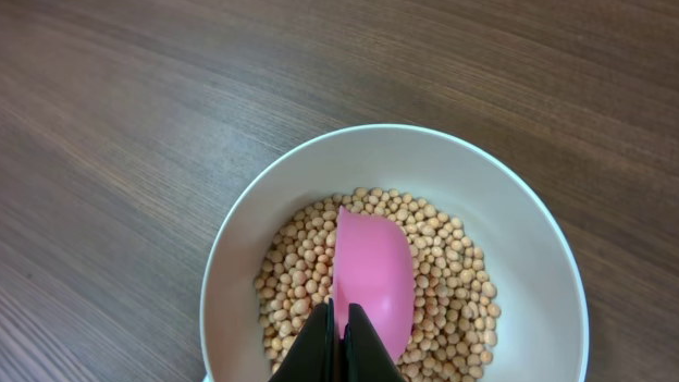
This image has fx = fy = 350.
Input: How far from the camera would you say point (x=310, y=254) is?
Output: About 8 inches
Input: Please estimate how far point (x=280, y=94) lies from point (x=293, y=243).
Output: About 6 inches
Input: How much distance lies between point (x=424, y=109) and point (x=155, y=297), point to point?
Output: About 10 inches
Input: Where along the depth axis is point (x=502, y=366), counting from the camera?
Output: About 7 inches
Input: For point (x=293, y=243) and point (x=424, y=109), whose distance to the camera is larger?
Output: Point (x=424, y=109)
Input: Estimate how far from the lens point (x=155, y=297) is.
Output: About 11 inches
